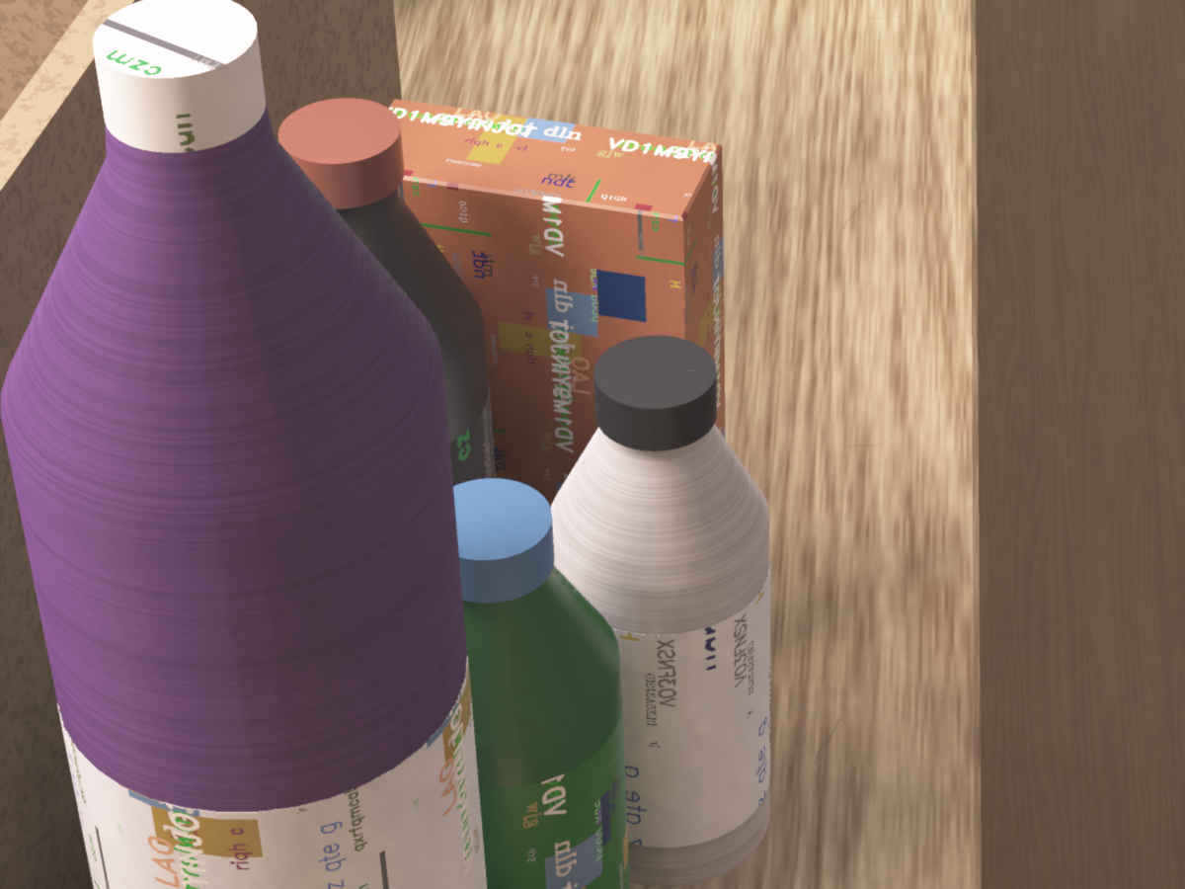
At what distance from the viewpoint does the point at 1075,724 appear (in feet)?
6.256

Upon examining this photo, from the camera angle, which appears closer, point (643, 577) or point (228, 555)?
point (228, 555)

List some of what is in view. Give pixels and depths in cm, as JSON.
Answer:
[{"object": "bottle", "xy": [240, 504], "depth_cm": 56.9}]

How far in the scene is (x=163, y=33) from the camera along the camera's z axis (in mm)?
555

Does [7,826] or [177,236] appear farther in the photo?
[7,826]

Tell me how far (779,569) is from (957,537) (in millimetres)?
56

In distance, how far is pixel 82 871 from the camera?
2.575 ft

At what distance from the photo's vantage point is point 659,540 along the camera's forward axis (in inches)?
29.24

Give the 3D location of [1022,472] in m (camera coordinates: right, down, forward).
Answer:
(0.299, 0.020, 2.107)

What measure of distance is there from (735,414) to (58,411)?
42.2cm

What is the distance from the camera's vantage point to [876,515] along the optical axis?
92.9cm

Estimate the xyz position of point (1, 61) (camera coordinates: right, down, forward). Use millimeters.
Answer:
(-196, -127, 1004)

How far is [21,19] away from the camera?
99.1 centimetres

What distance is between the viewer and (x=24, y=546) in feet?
2.366

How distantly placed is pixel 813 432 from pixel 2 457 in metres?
0.333

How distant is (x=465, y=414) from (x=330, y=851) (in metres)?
0.173

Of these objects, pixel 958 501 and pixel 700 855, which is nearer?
pixel 700 855

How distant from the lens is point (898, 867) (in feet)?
2.665
